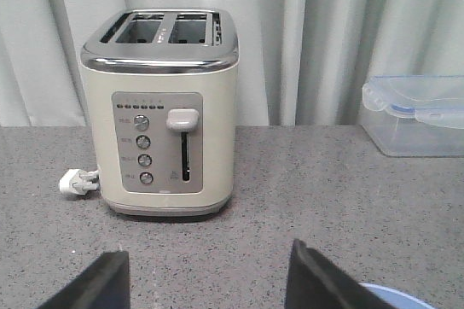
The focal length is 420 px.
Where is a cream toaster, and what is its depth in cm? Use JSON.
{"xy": [159, 66], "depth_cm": 36.4}
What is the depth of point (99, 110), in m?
0.393
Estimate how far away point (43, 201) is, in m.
0.499
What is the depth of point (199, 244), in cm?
43.5
